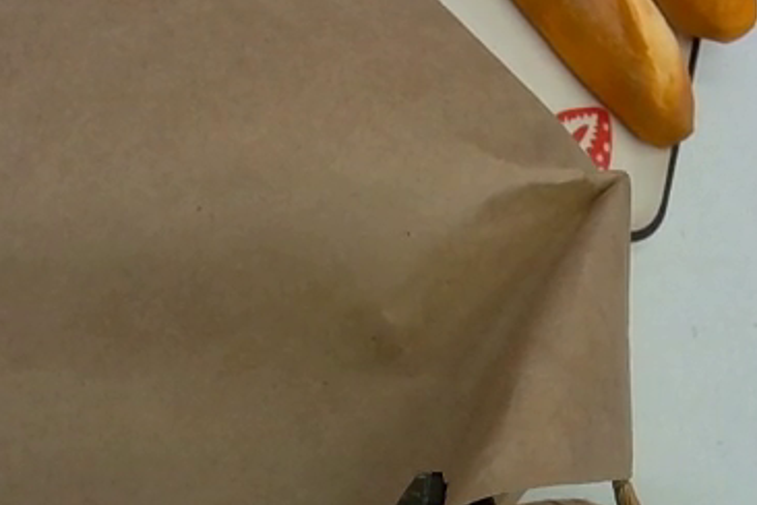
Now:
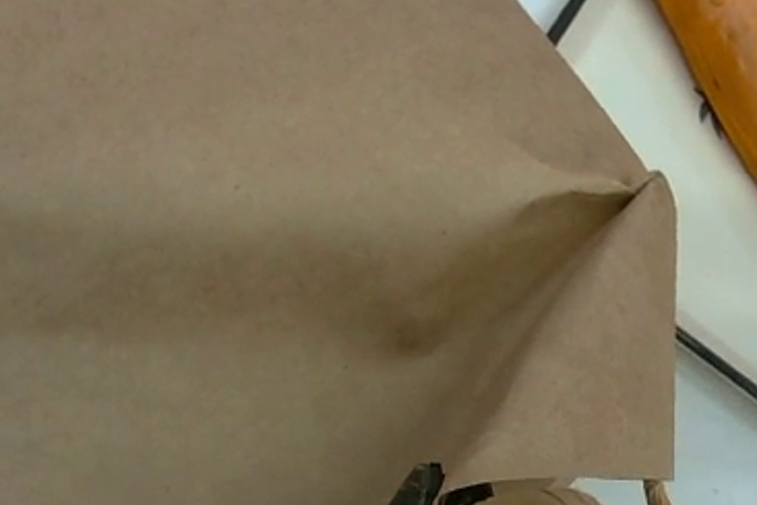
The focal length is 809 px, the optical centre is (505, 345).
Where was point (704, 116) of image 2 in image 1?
out of view
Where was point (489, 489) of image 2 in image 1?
on the gripper
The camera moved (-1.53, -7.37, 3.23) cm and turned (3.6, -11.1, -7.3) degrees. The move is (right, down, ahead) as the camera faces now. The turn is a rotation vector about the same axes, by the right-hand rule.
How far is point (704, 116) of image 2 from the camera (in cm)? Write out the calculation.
Same point in image 1: out of view, so can't triangulate
Depth ~ 43.3 cm
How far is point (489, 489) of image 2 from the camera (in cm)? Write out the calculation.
Same point in image 1: it moves with the camera, so can't triangulate
Depth ~ 12.5 cm
